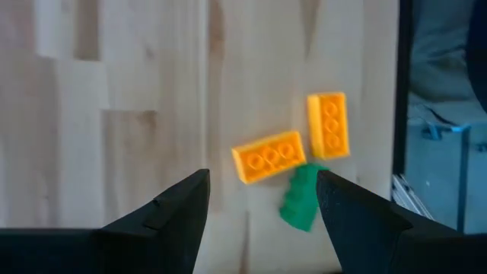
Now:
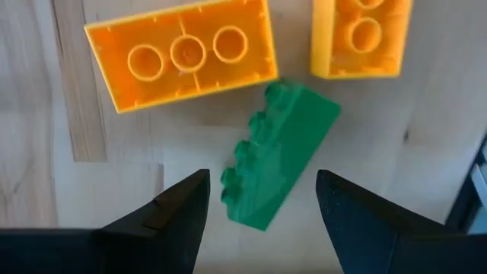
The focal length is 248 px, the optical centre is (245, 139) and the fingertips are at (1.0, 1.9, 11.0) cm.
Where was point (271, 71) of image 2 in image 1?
[301, 158]
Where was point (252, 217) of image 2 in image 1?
[300, 223]
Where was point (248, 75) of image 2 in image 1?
[292, 161]
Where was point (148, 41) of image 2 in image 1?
[256, 153]
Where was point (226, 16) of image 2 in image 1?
[284, 140]
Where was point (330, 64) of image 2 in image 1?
[323, 151]
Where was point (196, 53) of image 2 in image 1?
[273, 156]
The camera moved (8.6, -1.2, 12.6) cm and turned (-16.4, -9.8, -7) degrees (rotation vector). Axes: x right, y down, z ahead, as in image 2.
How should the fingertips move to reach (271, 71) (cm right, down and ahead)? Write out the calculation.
In image 1: (301, 158)
Lens distortion: small
With the camera's turn undone = (301, 158) rotated by (16.4, 9.8, 7) degrees = (351, 95)
Shift in x = 351 - 271 = 80 px
Pixels from centre = 351 - 245 = 106 px
Depth = (focal length * move right - pixels from centre * move ahead) / shift = (248 * 8.6 - 106 * 12.6) / 80 = (2132.8 - 1335.6) / 80 = 797.2 / 80 = 10.0 cm
Right of the camera = (x - centre x) * depth / focal length = (271 - 245) * 10.0 / 248 = 1.0 cm
Down from the camera = (y - centre y) * depth / focal length = (71 - 139) * 10.0 / 248 = -2.7 cm
Offset = (right, down, depth) - fingertips = (1.0, -2.7, 10.0) - (1.0, 1.9, 11.0) = (0.0, -4.6, -1.0) cm
Between the fingers? no
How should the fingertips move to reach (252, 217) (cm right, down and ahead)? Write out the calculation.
In image 1: (300, 223)
Lens distortion: small
With the camera's turn undone = (300, 223) rotated by (16.4, 9.8, 7) degrees = (336, 160)
Shift in x = 336 - 252 = 84 px
Pixels from centre = 336 - 245 = 91 px
Depth = (focal length * move right - pixels from centre * move ahead) / shift = (248 * 8.6 - 91 * 12.6) / 84 = (2132.8 - 1146.6) / 84 = 986.2 / 84 = 11.7 cm
Right of the camera = (x - centre x) * depth / focal length = (252 - 245) * 11.7 / 248 = 0.3 cm
Down from the camera = (y - centre y) * depth / focal length = (217 - 139) * 11.7 / 248 = 3.7 cm
Offset = (right, down, depth) - fingertips = (0.3, 3.7, 11.7) - (1.0, 1.9, 11.0) = (-0.7, 1.8, 0.7) cm
Between the fingers? no
